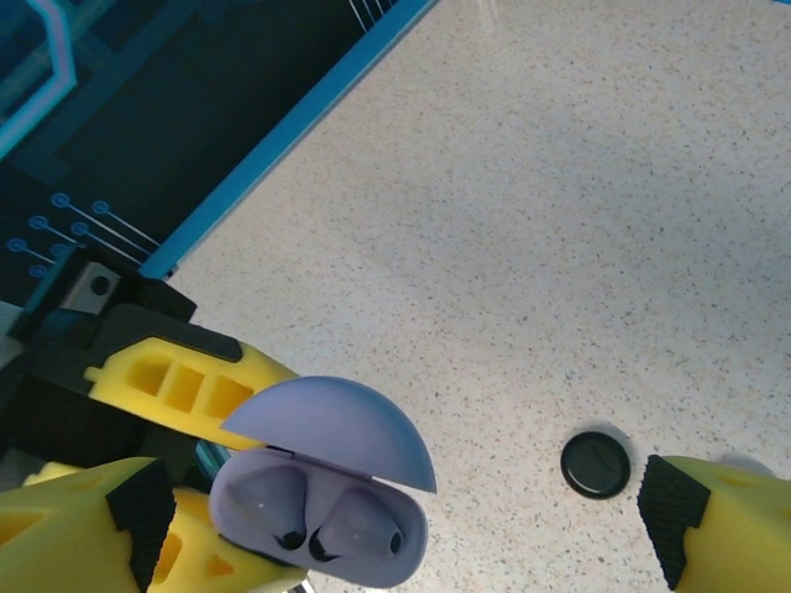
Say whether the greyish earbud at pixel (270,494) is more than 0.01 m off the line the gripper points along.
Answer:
Yes.
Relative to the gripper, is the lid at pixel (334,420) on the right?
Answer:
No.
